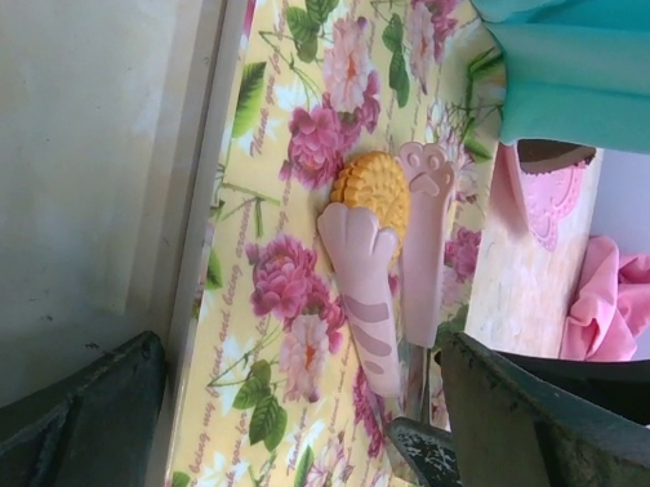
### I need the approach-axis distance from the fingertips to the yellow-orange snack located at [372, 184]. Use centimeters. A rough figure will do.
7 centimeters.

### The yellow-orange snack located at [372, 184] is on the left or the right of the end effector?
Right.

